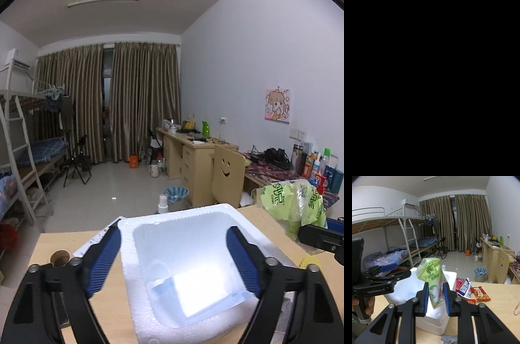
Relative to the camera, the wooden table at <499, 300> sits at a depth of 26 centimeters.
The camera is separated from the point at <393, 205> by 211 centimeters.
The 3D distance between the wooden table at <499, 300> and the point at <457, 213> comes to 346 centimeters.
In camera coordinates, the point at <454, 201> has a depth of 282 centimeters.
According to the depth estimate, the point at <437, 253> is 340 centimeters from the camera.
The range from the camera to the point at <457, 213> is 288 centimeters.
